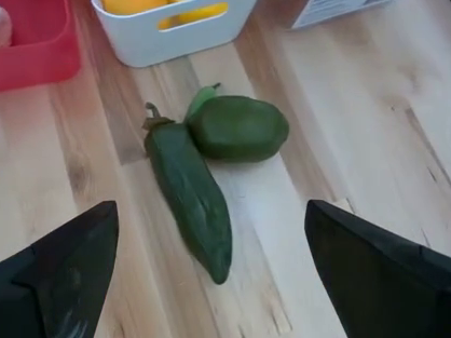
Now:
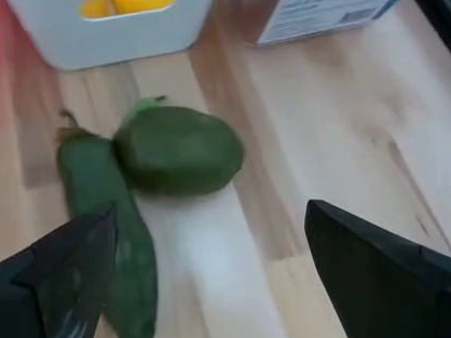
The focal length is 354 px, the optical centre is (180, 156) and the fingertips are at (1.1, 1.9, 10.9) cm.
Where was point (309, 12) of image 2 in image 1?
[336, 1]
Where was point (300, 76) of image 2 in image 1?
[329, 54]
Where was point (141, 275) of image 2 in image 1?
[219, 224]
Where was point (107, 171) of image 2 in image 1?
[187, 149]
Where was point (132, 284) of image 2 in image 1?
[213, 231]
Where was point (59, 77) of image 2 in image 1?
[133, 72]
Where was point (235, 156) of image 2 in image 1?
[281, 132]
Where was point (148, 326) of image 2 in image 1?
[227, 257]
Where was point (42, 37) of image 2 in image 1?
[124, 46]
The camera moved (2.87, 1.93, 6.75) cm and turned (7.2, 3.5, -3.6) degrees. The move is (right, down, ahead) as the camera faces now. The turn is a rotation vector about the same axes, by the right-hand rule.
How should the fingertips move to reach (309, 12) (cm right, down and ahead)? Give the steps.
In image 1: (336, 1)
Lens distortion: small
Without the rotation = (336, 1) rotated by (-7.2, -3.5, 3.6) degrees = (312, 63)
Parallax in y = 63 - 12 = 51 px
Pixels from centre = 63 - 156 = -93 px
Depth = (focal length * move down - pixels from centre * move ahead) / parallax = (354 * 1.93 - (-93) * 6.75) / 51 = (683.22 - (-627.75)) / 51 = 1310.97 / 51 = 25.7 cm
Right of the camera = (x - centre x) * depth / focal length = (309 - 180) * 25.7 / 354 = 9.4 cm
Down from the camera = (y - centre y) * depth / focal length = (12 - 156) * 25.7 / 354 = -10.5 cm
Offset = (right, down, depth) - fingertips = (9.4, -10.5, 25.7) - (1.1, 1.9, 10.9) = (8.3, -12.4, 14.8) cm
Would closing now pinch that exact spot? no
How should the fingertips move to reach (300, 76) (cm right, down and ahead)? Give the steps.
In image 1: (329, 54)
Lens distortion: small
Without the rotation = (329, 54) rotated by (-7.2, -3.5, 3.6) degrees = (305, 111)
Parallax in y = 111 - 76 = 35 px
Pixels from centre = 111 - 156 = -45 px
Depth = (focal length * move down - pixels from centre * move ahead) / parallax = (354 * 1.93 - (-45) * 6.75) / 35 = (683.22 - (-303.75)) / 35 = 986.97 / 35 = 28.2 cm
Right of the camera = (x - centre x) * depth / focal length = (300 - 180) * 28.2 / 354 = 9.6 cm
Down from the camera = (y - centre y) * depth / focal length = (76 - 156) * 28.2 / 354 = -6.4 cm
Offset = (right, down, depth) - fingertips = (9.6, -6.4, 28.2) - (1.1, 1.9, 10.9) = (8.5, -8.3, 17.3) cm
Would closing now pinch that exact spot? no
